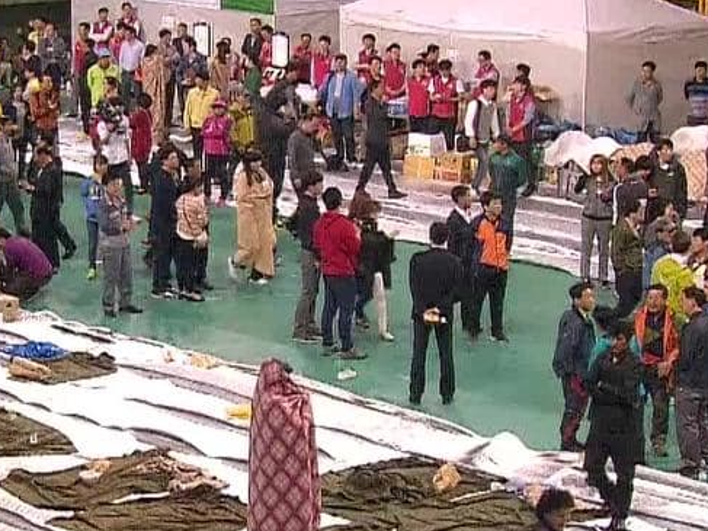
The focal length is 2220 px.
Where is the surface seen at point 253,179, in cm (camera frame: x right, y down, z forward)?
(-77, -66, 1715)

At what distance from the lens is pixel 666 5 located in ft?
74.7

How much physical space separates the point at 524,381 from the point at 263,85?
865 cm

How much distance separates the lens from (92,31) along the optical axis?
87.3ft

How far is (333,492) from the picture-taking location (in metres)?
12.6

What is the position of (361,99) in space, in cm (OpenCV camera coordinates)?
(7, -168, 2249)

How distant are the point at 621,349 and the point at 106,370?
14.3 ft

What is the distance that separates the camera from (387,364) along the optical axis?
15.5 metres

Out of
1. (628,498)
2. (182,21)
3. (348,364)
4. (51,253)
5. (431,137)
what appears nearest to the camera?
(628,498)

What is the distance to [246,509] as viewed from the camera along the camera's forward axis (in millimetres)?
12129

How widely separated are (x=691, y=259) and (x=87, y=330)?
4.49m

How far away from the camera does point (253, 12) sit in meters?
24.9

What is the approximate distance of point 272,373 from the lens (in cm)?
1126

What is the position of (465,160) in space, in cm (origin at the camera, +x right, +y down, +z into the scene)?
(108, -102, 2173)

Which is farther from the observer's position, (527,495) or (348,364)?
(348,364)

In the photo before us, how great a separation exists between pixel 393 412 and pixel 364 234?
1.85 m

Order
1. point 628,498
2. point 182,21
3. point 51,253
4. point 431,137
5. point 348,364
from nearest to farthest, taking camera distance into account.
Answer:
point 628,498 < point 348,364 < point 51,253 < point 431,137 < point 182,21

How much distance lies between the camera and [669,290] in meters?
14.1

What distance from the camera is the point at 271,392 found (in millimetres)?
11218

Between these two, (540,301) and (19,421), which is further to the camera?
(540,301)

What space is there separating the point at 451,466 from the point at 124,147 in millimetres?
7977

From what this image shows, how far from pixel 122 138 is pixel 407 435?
714cm
